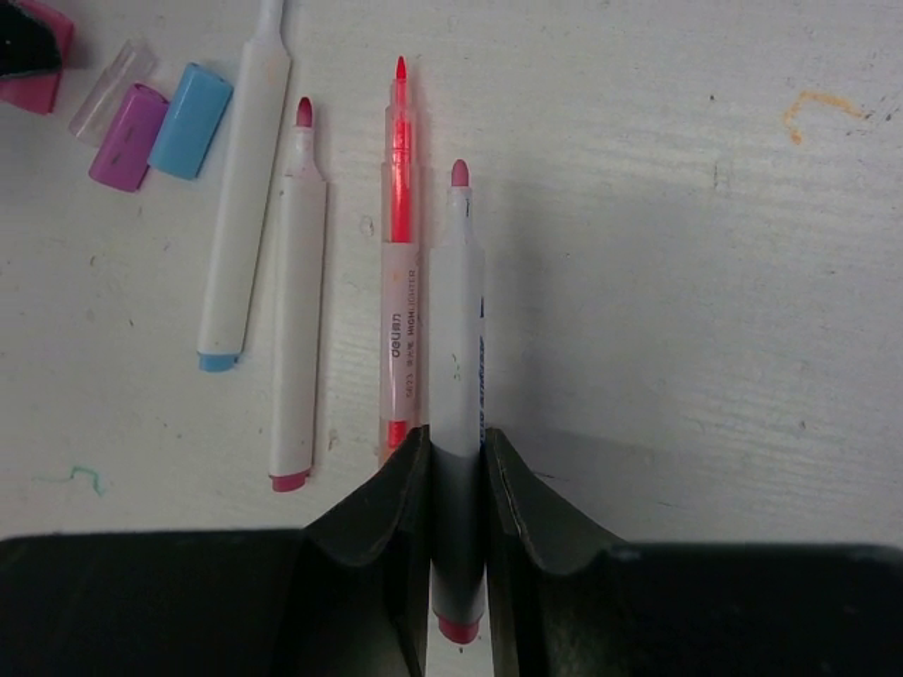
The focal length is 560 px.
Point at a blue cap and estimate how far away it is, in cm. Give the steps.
Pixel: (202, 98)
Opposite edges: (169, 174), (211, 73)
Span in pixels = √((211 − 169)² + (174 − 73)²) = 109 px
Actual span ≈ 3.1 cm
Distance from the camera = focal length × actual span / span in pixels = 560 × 3.1 / 109 = 15.9 cm
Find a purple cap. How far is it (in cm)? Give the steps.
Pixel: (120, 161)
Opposite edges: (110, 186), (155, 92)
Span in pixels = √((155 − 110)² + (186 − 92)²) = 104 px
Actual span ≈ 3.1 cm
Distance from the camera = focal length × actual span / span in pixels = 560 × 3.1 / 104 = 16.7 cm
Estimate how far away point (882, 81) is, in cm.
11.4
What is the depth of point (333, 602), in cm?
4.3
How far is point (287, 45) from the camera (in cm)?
14.8
